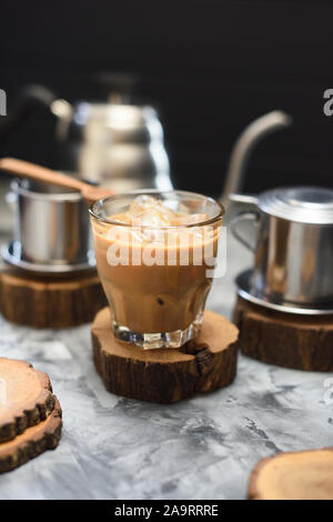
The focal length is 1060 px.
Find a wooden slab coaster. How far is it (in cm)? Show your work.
Location: (167, 363)
Opposite edges: (96, 364), (235, 360)
Span in the image = sqrt((235 - 96)^2 + (364 - 360)^2) = 139 px
Real span: about 9.3 cm
Distance = focal length * real span / span in the image = 1060 * 9.3 / 139 = 70.9 cm
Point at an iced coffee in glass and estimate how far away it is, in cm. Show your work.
Location: (157, 262)
Opposite edges: (157, 191), (157, 347)
Span in the image = 347 - 191 = 156 px
Real span: about 10.3 cm
Distance = focal length * real span / span in the image = 1060 * 10.3 / 156 = 70.0 cm
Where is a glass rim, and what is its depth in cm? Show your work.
Location: (157, 192)
Opposite edges: (89, 208), (224, 210)
Span in the image = sqrt((224 - 89)^2 + (210 - 208)^2) = 135 px
Real span: about 9.0 cm
Distance = focal length * real span / span in the image = 1060 * 9.0 / 135 = 70.7 cm
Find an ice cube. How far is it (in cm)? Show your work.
Location: (152, 219)
Opposite edges: (133, 219), (170, 220)
Span in the image = sqrt((170 - 133)^2 + (220 - 219)^2) = 37 px
Real span: about 2.4 cm
Distance = focal length * real span / span in the image = 1060 * 2.4 / 37 = 68.8 cm
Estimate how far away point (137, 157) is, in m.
0.927
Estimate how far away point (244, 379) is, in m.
0.739
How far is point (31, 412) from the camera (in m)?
0.642
